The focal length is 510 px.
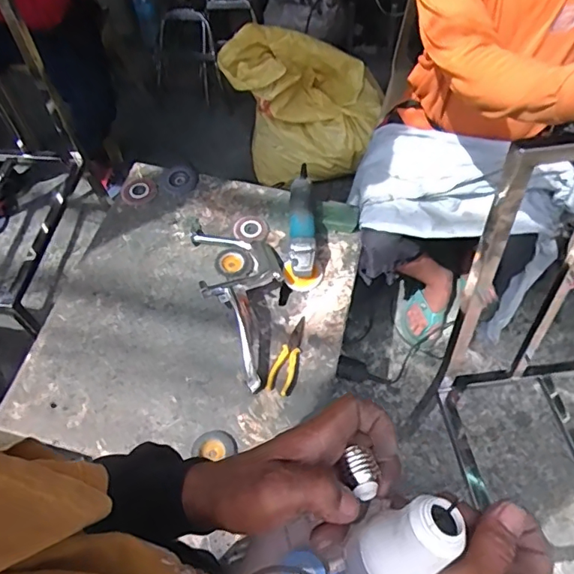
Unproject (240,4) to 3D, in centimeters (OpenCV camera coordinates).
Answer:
(-15.3, -93.0, 164.7)

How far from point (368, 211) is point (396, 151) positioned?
15.4 cm

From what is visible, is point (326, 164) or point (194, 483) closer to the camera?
point (194, 483)

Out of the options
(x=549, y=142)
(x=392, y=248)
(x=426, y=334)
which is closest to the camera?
(x=549, y=142)

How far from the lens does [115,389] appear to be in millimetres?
1039

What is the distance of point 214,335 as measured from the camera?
112.3cm

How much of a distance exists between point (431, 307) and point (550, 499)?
1.841 ft

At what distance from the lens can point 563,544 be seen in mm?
1256

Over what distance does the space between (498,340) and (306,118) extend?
871 millimetres

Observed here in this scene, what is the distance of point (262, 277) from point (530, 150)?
2.132 ft

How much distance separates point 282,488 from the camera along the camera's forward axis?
0.286m

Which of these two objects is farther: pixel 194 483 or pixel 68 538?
pixel 194 483

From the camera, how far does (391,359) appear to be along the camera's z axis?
58.57 inches

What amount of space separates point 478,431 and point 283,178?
3.157 ft

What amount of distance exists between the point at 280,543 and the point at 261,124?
1.192m

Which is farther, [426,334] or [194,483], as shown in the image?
[426,334]

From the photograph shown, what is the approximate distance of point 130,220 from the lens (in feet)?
4.101

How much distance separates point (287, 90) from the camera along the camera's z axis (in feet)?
4.896

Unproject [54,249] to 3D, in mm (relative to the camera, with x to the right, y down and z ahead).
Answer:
(-751, -121, 1616)

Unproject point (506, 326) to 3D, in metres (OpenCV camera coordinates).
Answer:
(0.623, 0.110, 1.462)

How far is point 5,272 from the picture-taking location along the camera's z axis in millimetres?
1592

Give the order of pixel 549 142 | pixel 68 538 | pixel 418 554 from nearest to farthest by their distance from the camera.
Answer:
pixel 68 538 → pixel 418 554 → pixel 549 142

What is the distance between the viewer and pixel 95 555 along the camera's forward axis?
224 millimetres
